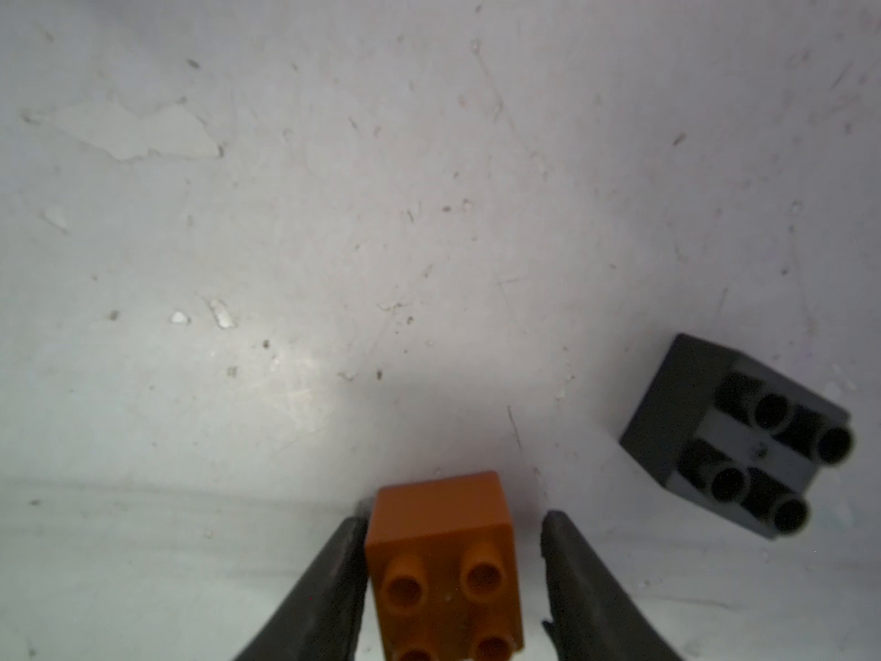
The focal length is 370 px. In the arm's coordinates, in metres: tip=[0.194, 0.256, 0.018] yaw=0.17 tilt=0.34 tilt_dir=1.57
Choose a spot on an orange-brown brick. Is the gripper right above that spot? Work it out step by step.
Orange-brown brick: at (445, 572)
Going straight down, the gripper lands at: (454, 535)
Error right in the picture ≈ -0.002 m
Error up in the picture ≈ 0.003 m
Picture right, in the arm's axes = (cos(yaw), sin(yaw)) = (cos(0.17), sin(0.17)) = (0.986, 0.169)
Picture up, in the arm's axes = (-sin(yaw), cos(yaw)) = (-0.169, 0.986)
Move = error right × picture right + error up × picture up = -0.002 × (0.986, 0.169) + 0.003 × (-0.169, 0.986) = (-0.002, 0.003) m
Goal = tip + move = (0.194, 0.256) + (-0.002, 0.003) = (0.192, 0.259) m
Distance to move = √((-0.002)² + 0.003²) = 0.004 m
Lined up (within 0.02 m)? 0.004 < 0.02, so yes
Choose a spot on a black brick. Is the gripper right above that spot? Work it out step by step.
Black brick: at (731, 435)
Going straight down, the gripper lands at: (454, 535)
Error right in the picture ≈ 0.058 m
Error up in the picture ≈ 0.031 m
Picture right, in the arm's axes = (cos(yaw), sin(yaw)) = (cos(0.17), sin(0.17)) = (0.986, 0.169)
Picture up, in the arm's axes = (-sin(yaw), cos(yaw)) = (-0.169, 0.986)
Move = error right × picture right + error up × picture up = 0.058 × (0.986, 0.169) + 0.031 × (-0.169, 0.986) = (0.052, 0.040) m
Goal = tip + move = (0.194, 0.256) + (0.052, 0.040) = (0.246, 0.296) m
Distance to move = √(0.052² + 0.040²) = 0.066 m
Lined up (within 0.02 m)? 0.066 ≥ 0.02, so no
